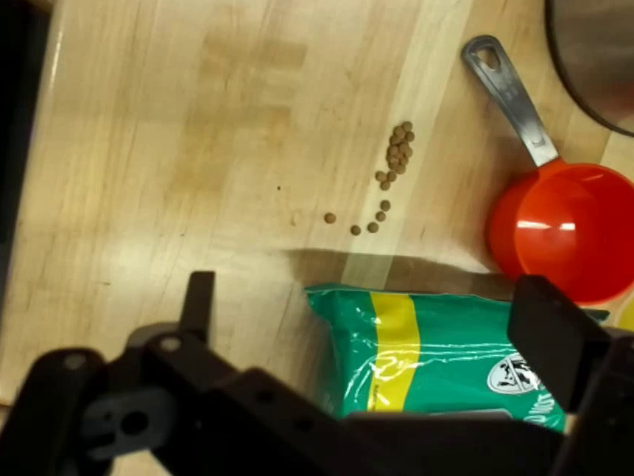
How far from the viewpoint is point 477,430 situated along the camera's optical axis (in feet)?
0.317

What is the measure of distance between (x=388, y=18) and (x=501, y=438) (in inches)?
9.73

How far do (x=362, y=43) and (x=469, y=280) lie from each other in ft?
0.497

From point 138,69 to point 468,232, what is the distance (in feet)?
0.676

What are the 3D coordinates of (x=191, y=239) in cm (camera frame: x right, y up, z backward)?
(-6.9, -0.1, -29.3)

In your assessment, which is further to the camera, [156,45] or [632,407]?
[156,45]

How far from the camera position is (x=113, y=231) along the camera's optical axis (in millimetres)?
283

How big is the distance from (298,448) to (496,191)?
274 mm

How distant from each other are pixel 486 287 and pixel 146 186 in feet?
0.685

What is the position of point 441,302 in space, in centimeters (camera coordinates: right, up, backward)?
(6.5, -3.4, -29.2)

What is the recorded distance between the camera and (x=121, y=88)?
0.884 feet

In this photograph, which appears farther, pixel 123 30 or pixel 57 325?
pixel 57 325

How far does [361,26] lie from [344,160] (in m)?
0.070

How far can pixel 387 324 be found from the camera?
277mm

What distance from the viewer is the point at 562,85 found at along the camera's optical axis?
1.050 feet

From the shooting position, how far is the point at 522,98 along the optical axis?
302 millimetres

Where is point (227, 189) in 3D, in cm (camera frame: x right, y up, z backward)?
(-4.9, 2.7, -29.2)

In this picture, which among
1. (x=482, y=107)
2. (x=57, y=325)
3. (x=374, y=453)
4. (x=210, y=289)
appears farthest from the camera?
(x=482, y=107)

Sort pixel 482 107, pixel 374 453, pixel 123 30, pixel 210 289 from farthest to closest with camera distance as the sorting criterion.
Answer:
pixel 482 107 > pixel 123 30 > pixel 210 289 > pixel 374 453

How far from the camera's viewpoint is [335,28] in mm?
286

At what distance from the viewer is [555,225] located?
1.047 ft

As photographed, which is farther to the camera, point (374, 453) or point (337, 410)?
point (337, 410)

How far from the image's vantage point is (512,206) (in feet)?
0.975
